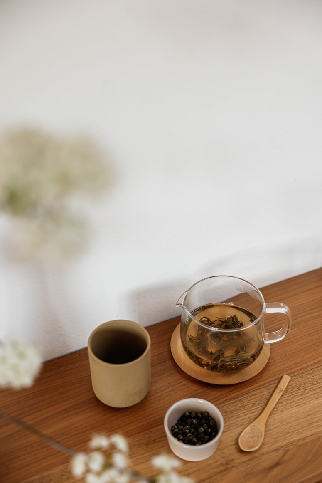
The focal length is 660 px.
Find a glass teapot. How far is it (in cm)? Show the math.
Position in the image: (227, 322)
Endpoints: (181, 321), (289, 324)
Size in pixels = sqrt((289 - 181)**2 + (324 - 321)**2) = 108 px
Real size ~ 13.8 cm
Depth = focal length * real size / size in pixels = 660 * 13.8 / 108 = 84.3 cm
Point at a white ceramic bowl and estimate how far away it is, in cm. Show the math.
Position in the image: (190, 448)
Endpoints: (190, 397), (195, 461)
Size in pixels = sqrt((195 - 190)**2 + (461 - 397)**2) = 64 px
Real size ~ 7.1 cm
Depth = focal length * real size / size in pixels = 660 * 7.1 / 64 = 73.2 cm
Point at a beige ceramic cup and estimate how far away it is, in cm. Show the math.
Position in the image: (120, 363)
Endpoints: (118, 320), (122, 407)
Size in pixels = sqrt((122 - 118)**2 + (407 - 320)**2) = 87 px
Real size ~ 10.2 cm
Depth = focal length * real size / size in pixels = 660 * 10.2 / 87 = 77.4 cm
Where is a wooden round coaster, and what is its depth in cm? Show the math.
Position in the image: (210, 373)
Endpoints: (173, 357), (259, 372)
Size in pixels = sqrt((259 - 173)**2 + (372 - 357)**2) = 87 px
Real size ~ 11.0 cm
Depth = focal length * real size / size in pixels = 660 * 11.0 / 87 = 83.4 cm
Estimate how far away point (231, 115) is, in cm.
80.2
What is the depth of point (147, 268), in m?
0.862
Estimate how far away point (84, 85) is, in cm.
71.3
